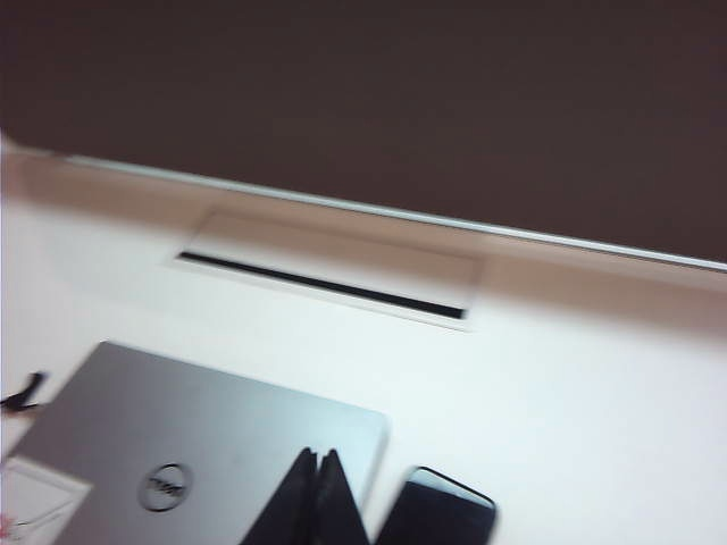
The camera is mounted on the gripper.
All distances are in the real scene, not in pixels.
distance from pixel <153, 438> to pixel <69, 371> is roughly 0.156 m
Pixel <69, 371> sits 0.552 m from the camera.
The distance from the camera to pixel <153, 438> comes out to 0.468 m.
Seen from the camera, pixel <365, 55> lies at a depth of 0.496 m.
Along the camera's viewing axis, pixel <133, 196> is 0.758 m out.
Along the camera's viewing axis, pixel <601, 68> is 0.434 m out.
